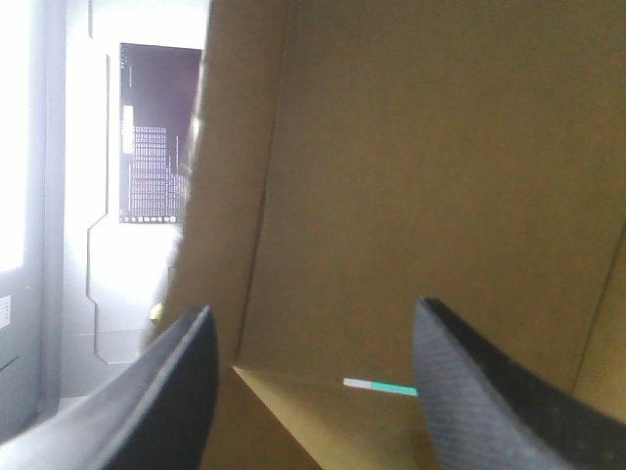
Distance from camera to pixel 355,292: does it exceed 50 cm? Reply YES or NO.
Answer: NO
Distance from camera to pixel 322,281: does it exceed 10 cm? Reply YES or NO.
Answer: YES
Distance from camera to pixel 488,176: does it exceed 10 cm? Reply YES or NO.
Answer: YES
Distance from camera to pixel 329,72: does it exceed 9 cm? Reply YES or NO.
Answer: YES
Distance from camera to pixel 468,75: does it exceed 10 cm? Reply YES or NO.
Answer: YES
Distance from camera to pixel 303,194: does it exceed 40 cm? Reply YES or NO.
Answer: NO
